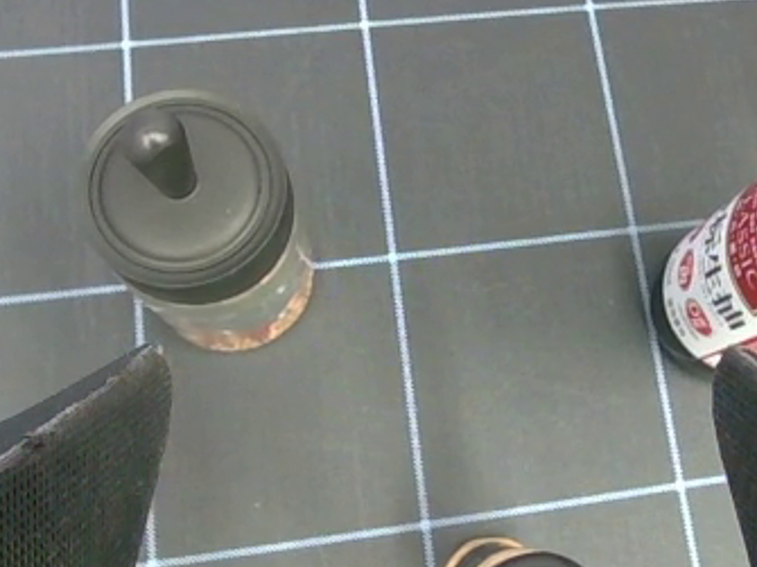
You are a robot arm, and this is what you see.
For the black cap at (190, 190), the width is 6 cm.
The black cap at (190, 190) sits 25 cm from the camera.
